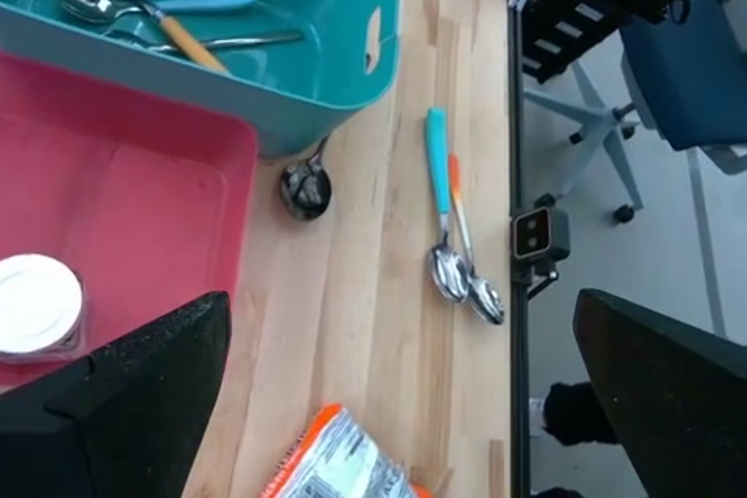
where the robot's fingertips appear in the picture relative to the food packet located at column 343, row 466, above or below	above
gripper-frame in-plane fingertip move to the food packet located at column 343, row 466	left by 2.1 centimetres, then down by 20.9 centimetres
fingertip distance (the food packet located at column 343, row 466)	26.4 centimetres
